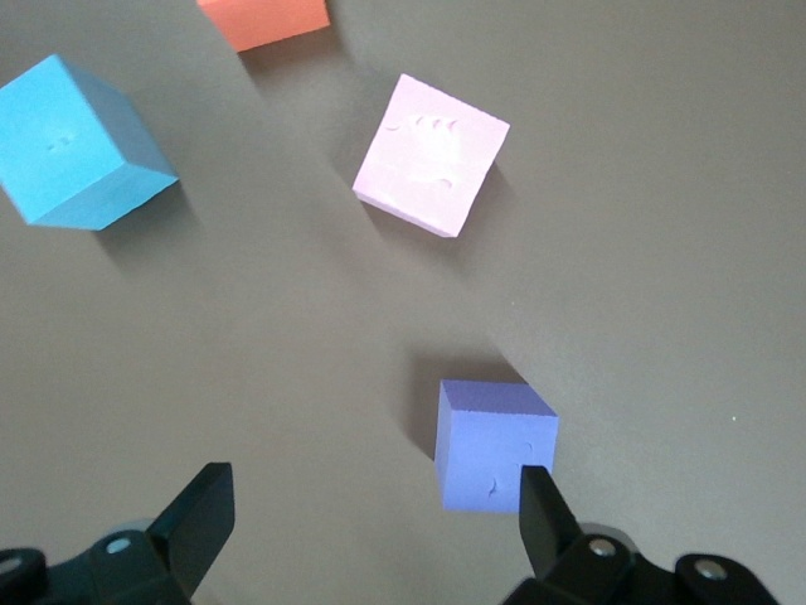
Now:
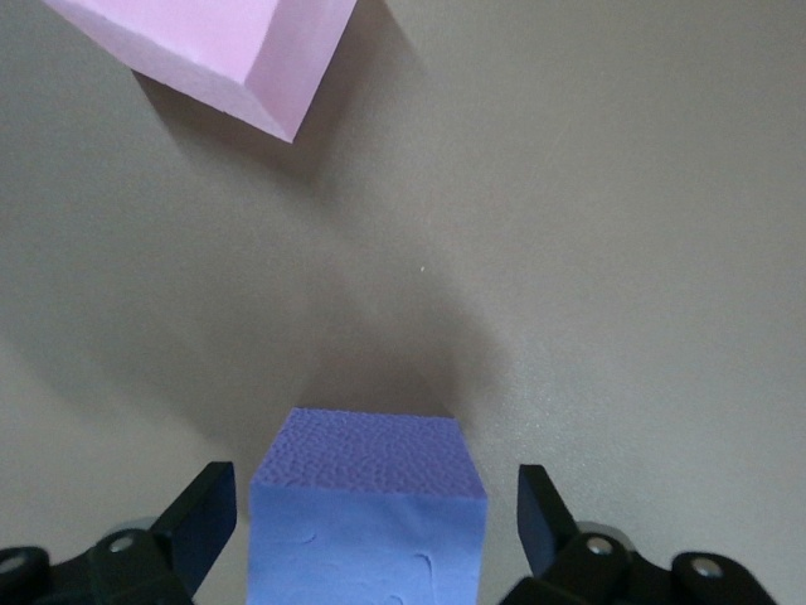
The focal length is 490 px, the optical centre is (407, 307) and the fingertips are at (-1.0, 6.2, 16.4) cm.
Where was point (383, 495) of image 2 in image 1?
[510, 415]
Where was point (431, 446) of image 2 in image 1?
[523, 396]
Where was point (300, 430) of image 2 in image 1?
[453, 389]
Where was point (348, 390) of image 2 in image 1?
[469, 369]
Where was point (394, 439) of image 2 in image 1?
[503, 393]
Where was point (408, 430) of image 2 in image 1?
[508, 389]
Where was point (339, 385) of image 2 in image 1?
[465, 366]
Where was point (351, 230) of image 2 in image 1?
[475, 283]
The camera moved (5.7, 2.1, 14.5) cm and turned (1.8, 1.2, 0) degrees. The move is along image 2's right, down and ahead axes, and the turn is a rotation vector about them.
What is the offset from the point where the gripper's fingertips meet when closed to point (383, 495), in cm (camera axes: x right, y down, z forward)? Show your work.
Same point in image 1: (510, 415)
Lens distortion: small
Without the rotation = (510, 415) rotated by (-1.8, -1.2, 0) degrees = (500, 431)
Shift in x = 500 - 383 = 117 px
Pixels from centre = 500 - 407 = 93 px
Depth = (focal length × move right - pixels from centre × move ahead) / shift = (490 × 5.7 - 93 × 14.5) / 117 = (2793 - 1348.5) / 117 = 1444.5 / 117 = 12.3 cm
Right of the camera = (x - centre x) × depth / focal length = (383 - 407) × 12.3 / 490 = -0.6 cm
Down from the camera = (y - centre y) × depth / focal length = (495 - 307) × 12.3 / 490 = 4.7 cm
From the fingertips = (right, down, depth) - fingertips = (-0.6, 4.7, 12.3) - (-1.0, 6.2, 16.4) = (0.4, -1.5, -4.1) cm
Would the fingertips close on that exact spot? no
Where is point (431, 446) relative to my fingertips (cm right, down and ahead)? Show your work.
Same point in image 1: (523, 396)
Lens distortion: small
Without the rotation = (523, 396) rotated by (-1.8, -1.2, 0) degrees = (513, 412)
Shift in x = 513 - 431 = 82 px
Pixels from centre = 513 - 407 = 106 px
Depth = (focal length × move right - pixels from centre × move ahead) / shift = (490 × 5.7 - 106 × 14.5) / 82 = (2793 - 1537) / 82 = 1256 / 82 = 15.3 cm
Right of the camera = (x - centre x) × depth / focal length = (431 - 407) × 15.3 / 490 = 0.7 cm
Down from the camera = (y - centre y) × depth / focal length = (446 - 307) × 15.3 / 490 = 4.3 cm
From the fingertips = (right, down, depth) - fingertips = (0.7, 4.3, 15.3) - (-1.0, 6.2, 16.4) = (1.7, -1.9, -1.1) cm
Would the fingertips close on that exact spot? no
